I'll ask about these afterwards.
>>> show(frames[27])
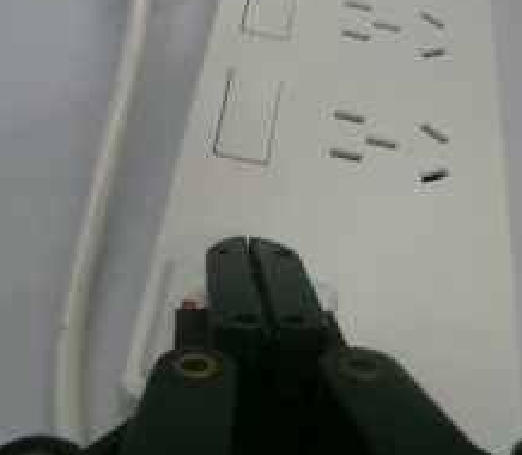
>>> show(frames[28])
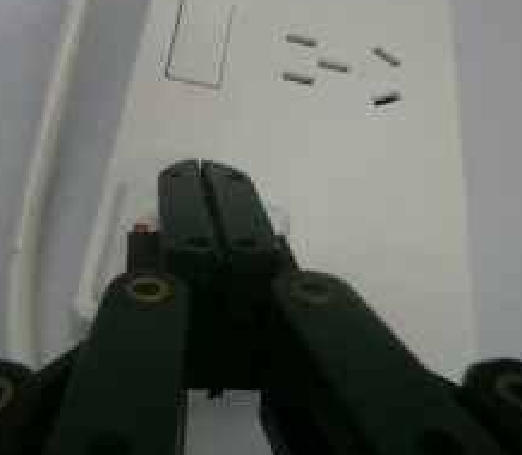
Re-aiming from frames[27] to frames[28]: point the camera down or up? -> down
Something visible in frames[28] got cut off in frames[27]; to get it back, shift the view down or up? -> down
